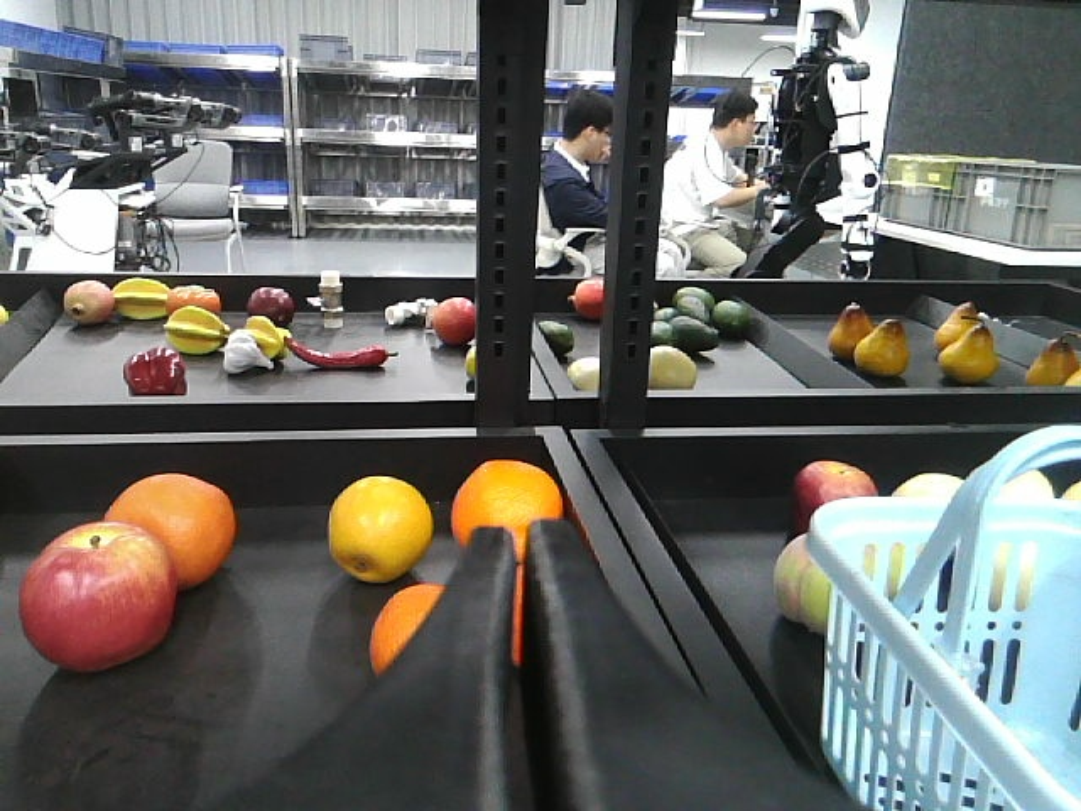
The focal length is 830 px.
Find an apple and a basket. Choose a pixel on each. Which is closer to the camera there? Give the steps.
Apple: pixel (98, 587), depth ≈ 53.1 cm
Basket: pixel (951, 693), depth ≈ 33.5 cm
Compare the depths: 33.5 < 53.1
Closer: basket
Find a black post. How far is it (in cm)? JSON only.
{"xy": [512, 29], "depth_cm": 73.5}
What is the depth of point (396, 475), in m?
0.815
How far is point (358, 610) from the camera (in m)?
0.642
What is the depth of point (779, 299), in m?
1.662
